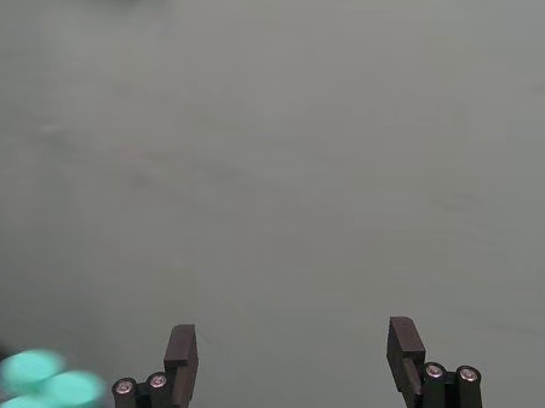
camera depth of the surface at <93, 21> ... 27.4 inches
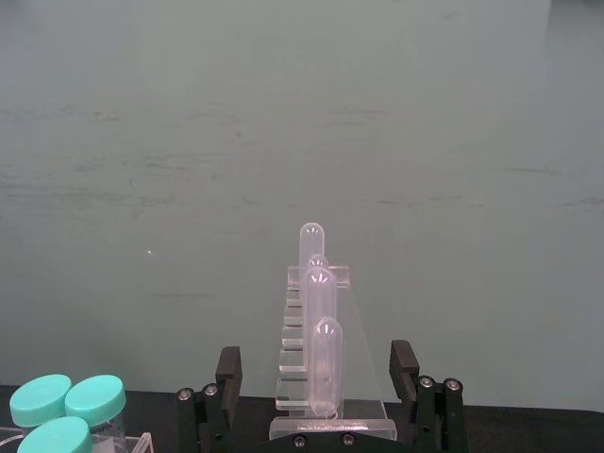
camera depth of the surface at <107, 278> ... 26.7 inches
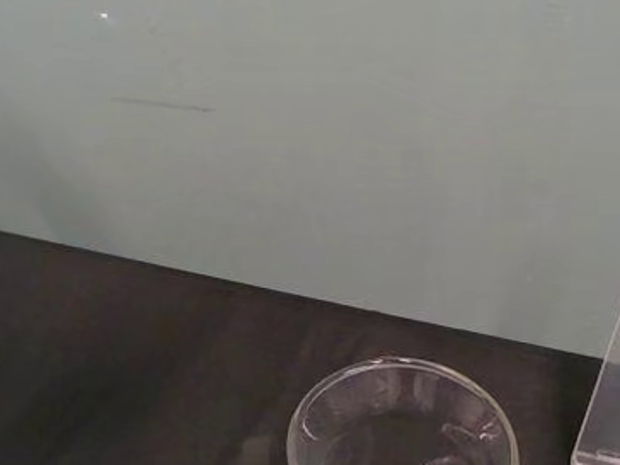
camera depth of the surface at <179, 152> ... 28.4 inches
